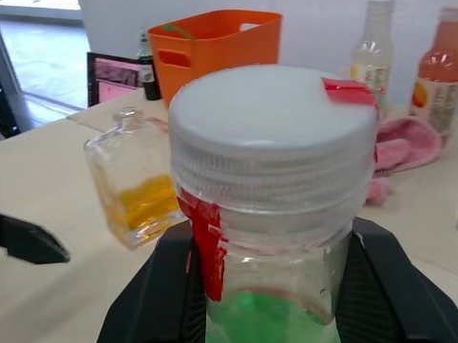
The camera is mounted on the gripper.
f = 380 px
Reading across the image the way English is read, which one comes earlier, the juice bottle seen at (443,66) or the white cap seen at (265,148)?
the white cap
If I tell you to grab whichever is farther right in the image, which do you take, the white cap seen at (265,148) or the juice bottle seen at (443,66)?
the juice bottle
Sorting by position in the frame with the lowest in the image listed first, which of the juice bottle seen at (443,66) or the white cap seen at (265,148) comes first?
the white cap
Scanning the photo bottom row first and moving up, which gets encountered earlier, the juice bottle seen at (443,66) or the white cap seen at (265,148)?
the white cap
